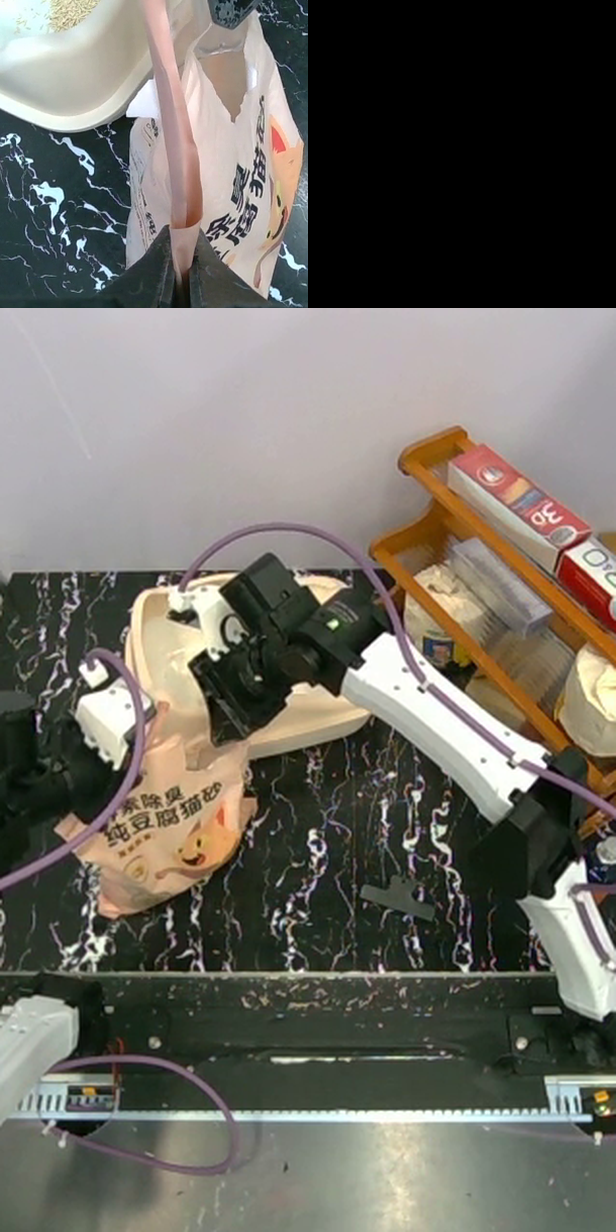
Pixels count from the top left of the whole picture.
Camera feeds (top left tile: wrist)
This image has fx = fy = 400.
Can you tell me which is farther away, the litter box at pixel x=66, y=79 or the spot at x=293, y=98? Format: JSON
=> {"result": "spot at x=293, y=98"}
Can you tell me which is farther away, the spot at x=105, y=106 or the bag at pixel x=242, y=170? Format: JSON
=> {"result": "spot at x=105, y=106"}
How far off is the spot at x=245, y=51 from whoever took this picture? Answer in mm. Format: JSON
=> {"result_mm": 197}
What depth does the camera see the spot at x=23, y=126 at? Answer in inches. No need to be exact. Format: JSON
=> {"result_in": 18}
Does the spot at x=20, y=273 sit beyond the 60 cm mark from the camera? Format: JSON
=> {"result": false}
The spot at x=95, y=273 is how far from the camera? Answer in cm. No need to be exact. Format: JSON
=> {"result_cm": 40}
